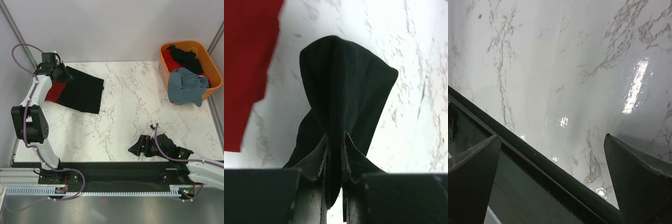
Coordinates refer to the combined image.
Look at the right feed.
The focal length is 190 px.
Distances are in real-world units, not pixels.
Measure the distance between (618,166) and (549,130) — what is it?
9.8 cm

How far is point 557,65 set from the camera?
0.612 ft

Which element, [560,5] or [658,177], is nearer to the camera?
[658,177]

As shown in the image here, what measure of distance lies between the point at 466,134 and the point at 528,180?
0.18 m

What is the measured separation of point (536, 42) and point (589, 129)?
0.362 feet

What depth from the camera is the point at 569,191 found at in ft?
0.67

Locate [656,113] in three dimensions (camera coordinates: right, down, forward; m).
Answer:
(0.066, 0.001, 0.131)

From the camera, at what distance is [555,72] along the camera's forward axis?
0.19 meters

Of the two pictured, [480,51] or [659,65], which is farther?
[480,51]

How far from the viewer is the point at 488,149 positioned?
12.1cm

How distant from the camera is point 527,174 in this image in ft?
0.77

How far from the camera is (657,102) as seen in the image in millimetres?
130

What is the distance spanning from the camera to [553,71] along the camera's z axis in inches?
7.51

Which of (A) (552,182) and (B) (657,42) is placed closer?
(B) (657,42)

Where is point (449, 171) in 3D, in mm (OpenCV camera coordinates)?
(-48, 26, 79)

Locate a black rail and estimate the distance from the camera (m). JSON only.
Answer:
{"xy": [535, 166], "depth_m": 0.239}

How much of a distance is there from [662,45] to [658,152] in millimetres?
72

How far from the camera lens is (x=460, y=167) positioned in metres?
0.09
